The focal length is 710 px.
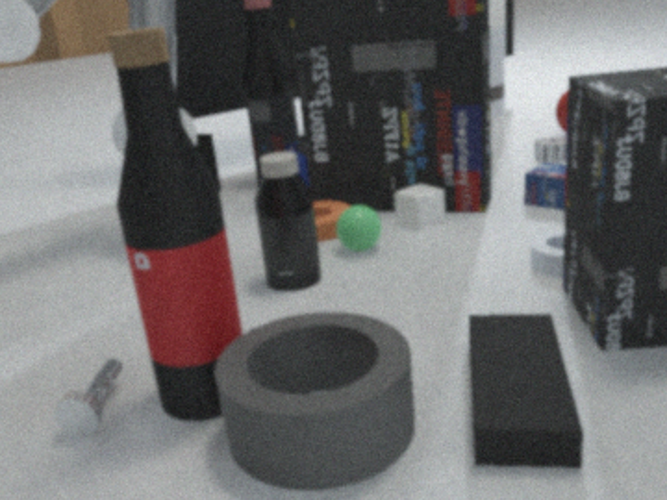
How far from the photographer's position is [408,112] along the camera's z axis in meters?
0.72

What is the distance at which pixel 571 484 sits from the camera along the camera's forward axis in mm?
361

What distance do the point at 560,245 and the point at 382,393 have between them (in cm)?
31.0

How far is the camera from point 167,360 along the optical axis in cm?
42.8

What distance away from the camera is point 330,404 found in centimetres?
36.1

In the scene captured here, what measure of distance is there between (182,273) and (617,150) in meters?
0.26

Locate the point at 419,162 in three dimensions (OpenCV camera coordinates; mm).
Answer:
(88, -90, 737)

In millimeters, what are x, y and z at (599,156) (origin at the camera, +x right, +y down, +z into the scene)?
(163, -57, 444)

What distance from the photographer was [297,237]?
58.9 cm

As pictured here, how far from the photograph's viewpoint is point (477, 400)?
0.39 m

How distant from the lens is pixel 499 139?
97.1cm

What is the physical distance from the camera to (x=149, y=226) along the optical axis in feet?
1.29
